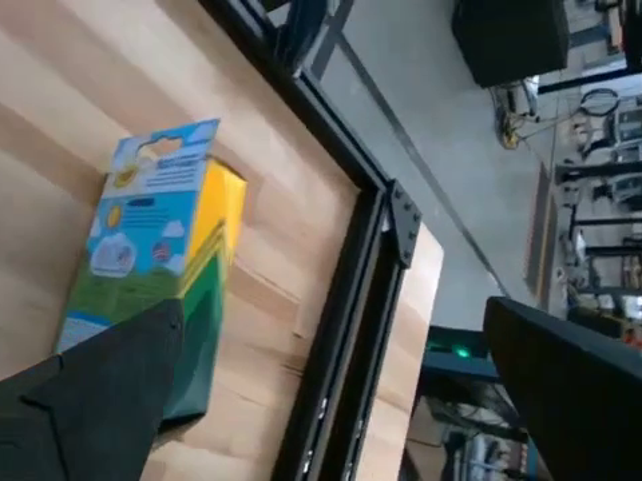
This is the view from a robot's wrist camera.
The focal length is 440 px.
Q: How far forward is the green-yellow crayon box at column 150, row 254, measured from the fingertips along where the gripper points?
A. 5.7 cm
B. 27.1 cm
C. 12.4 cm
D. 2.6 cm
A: A. 5.7 cm
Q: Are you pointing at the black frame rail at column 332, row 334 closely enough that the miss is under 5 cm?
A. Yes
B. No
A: B. No
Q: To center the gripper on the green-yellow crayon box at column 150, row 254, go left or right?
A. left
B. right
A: A. left
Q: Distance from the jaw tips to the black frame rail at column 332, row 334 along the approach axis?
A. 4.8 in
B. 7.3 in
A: B. 7.3 in
